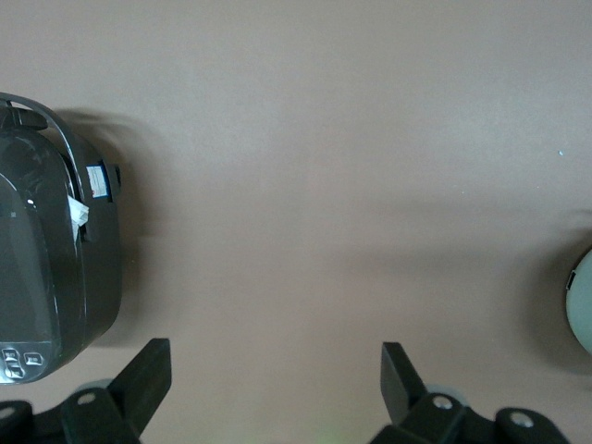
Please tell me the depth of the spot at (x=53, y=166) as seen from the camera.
45.5 centimetres, roughly.
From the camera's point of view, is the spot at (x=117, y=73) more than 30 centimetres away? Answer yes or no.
Yes.
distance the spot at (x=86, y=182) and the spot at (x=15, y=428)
It comes to 45.3 centimetres.
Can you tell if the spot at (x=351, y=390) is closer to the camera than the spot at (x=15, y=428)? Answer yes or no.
No.
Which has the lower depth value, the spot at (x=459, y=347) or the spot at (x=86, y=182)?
The spot at (x=86, y=182) is closer to the camera.
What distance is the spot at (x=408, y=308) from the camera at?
It's 62.1 centimetres away.
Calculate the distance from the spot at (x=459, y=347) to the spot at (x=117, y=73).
Approximately 73.9 centimetres.
